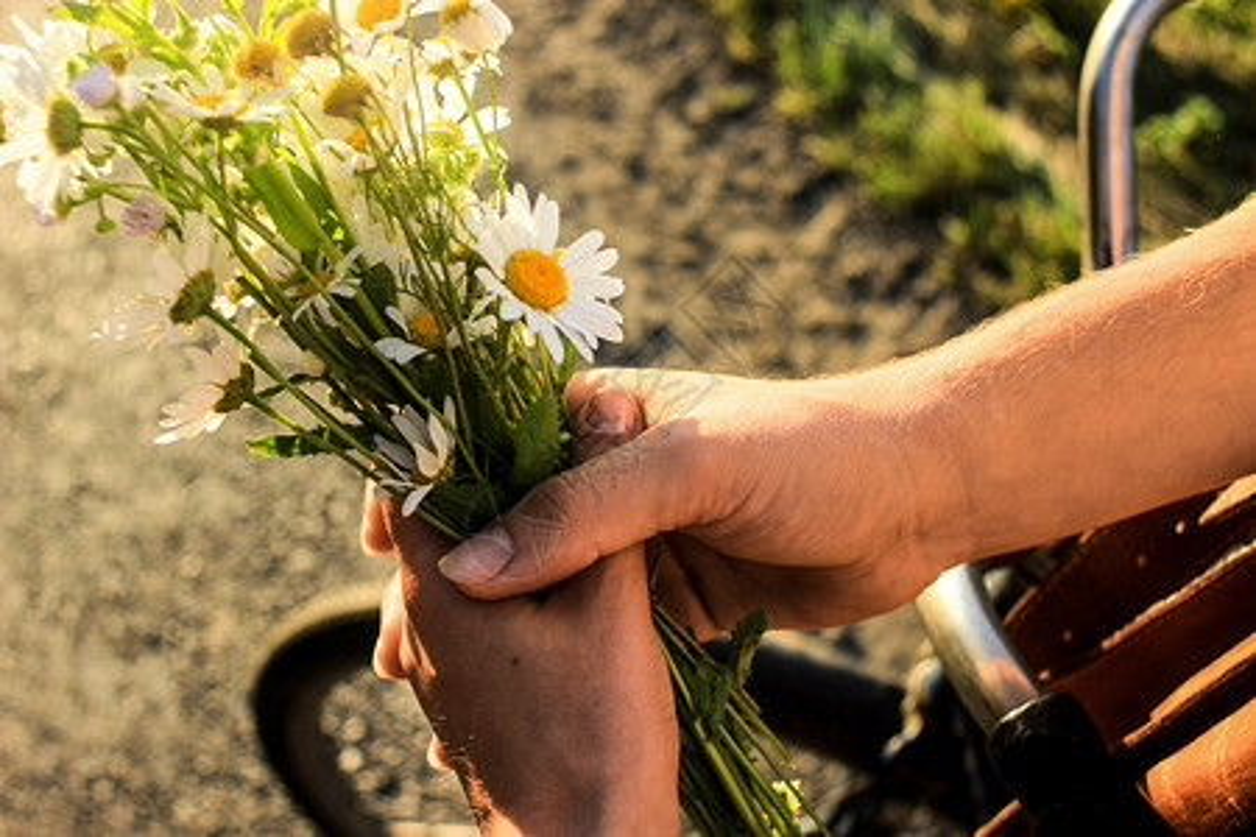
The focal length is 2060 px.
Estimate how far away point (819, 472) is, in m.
0.587
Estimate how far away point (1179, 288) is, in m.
0.593
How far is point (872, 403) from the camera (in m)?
0.601
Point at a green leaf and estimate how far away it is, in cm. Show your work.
Pixel: (537, 442)
Edges: (526, 484), (548, 394)
Size in the image = √((548 − 526)² + (484 − 394)²) = 93 px
Real size ≈ 2.5 cm
Distance = focal length × real size / size in the image = 2060 × 2.5 / 93 = 55.4 cm
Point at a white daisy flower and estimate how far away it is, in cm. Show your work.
Pixel: (548, 274)
Edges: (481, 207), (612, 341)
Size in the image = √((612 − 481)² + (341 − 207)²) = 187 px
Real size ≈ 4.8 cm
Distance = focal length × real size / size in the image = 2060 × 4.8 / 187 = 52.9 cm
